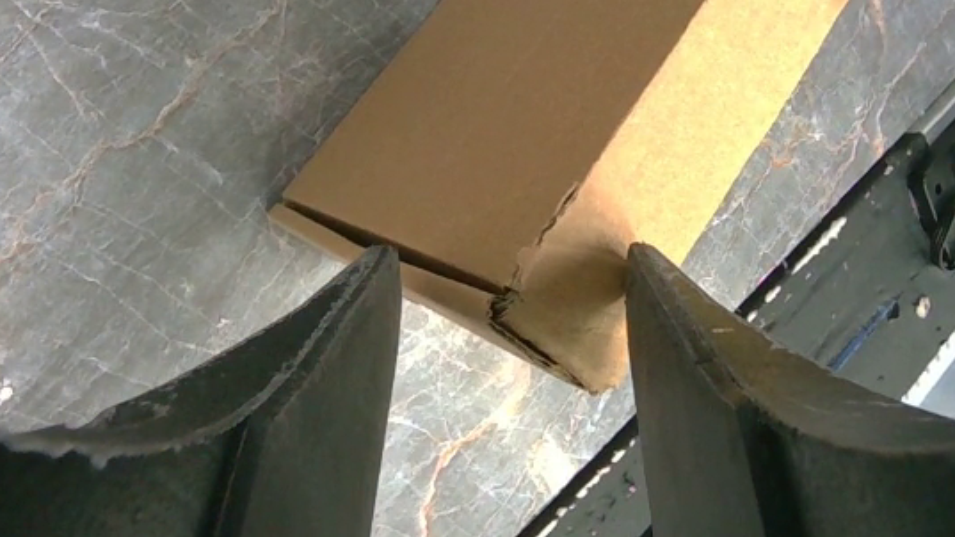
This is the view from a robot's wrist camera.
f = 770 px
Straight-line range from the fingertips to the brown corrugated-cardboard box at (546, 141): 2.7 centimeters.
